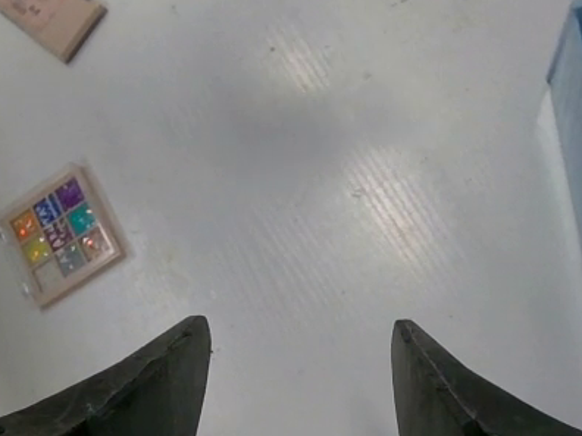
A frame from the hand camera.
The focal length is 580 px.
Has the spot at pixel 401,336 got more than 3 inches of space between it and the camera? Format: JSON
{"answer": true}
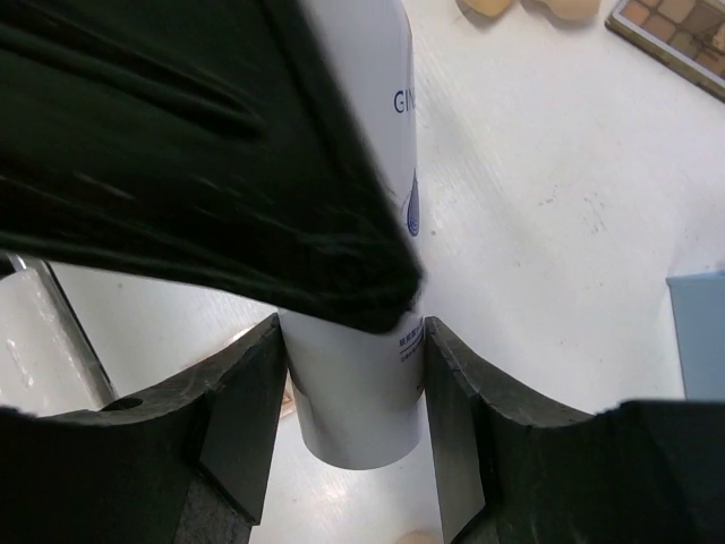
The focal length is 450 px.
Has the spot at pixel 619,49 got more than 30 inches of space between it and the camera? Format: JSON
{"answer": false}
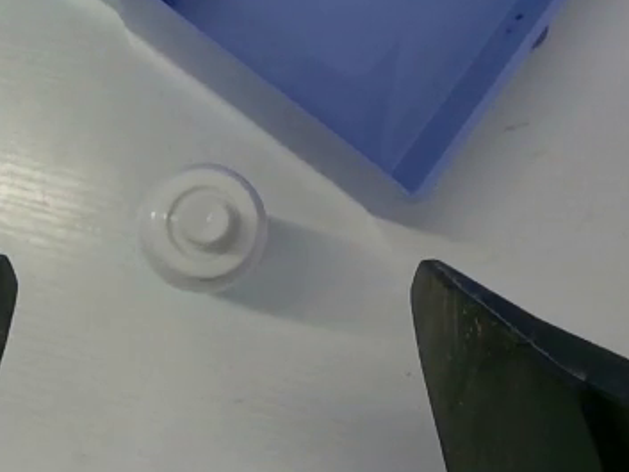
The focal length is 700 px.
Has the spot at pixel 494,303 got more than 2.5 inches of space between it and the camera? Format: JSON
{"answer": true}
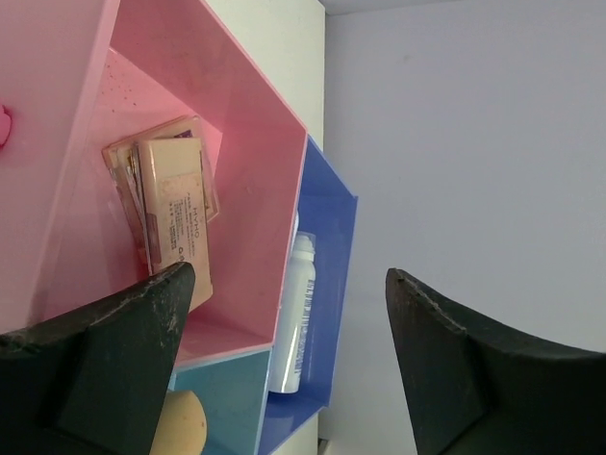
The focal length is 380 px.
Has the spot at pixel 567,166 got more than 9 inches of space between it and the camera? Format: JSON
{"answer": true}
